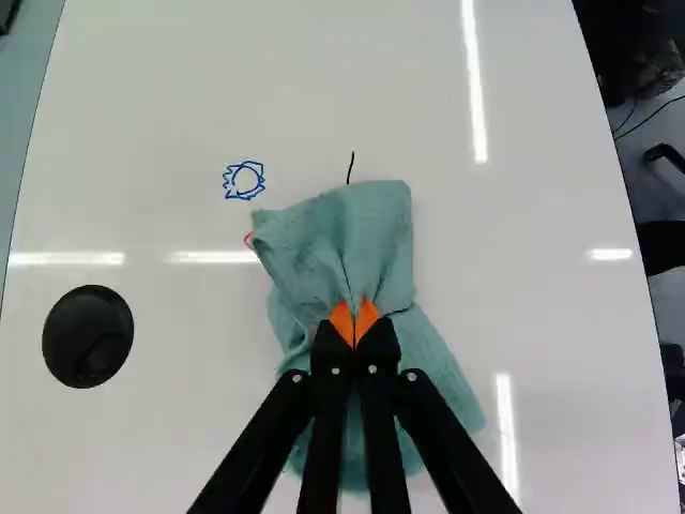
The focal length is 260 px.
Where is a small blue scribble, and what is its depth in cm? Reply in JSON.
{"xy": [255, 168], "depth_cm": 24.4}
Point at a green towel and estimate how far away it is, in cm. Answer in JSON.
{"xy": [336, 246], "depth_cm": 19.1}
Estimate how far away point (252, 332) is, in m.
0.220
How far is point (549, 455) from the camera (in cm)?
20.2
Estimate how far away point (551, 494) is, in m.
0.197
